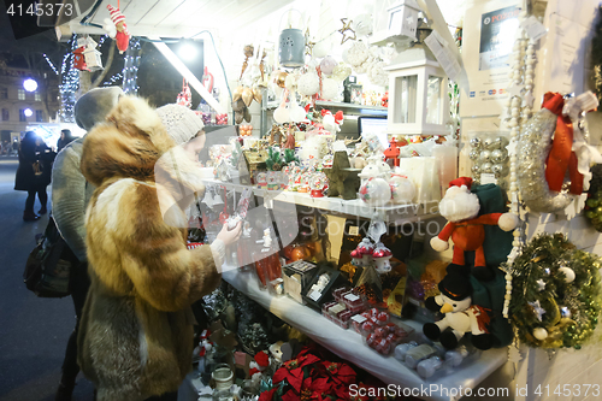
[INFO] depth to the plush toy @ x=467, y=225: 52.6in.
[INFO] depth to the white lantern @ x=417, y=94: 56.4in.
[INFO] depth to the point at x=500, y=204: 52.1in.
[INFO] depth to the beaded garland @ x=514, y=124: 49.8in.
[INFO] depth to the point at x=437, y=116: 59.1in.
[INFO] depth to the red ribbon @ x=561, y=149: 45.8in.
